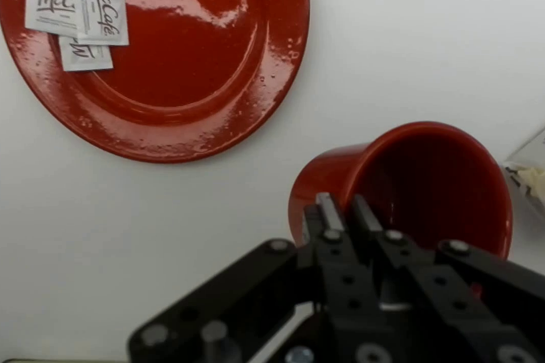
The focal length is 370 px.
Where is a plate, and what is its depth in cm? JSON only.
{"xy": [189, 134], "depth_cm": 36.2}
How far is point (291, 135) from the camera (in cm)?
37.3
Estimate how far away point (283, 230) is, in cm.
40.8
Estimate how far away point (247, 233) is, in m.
0.410
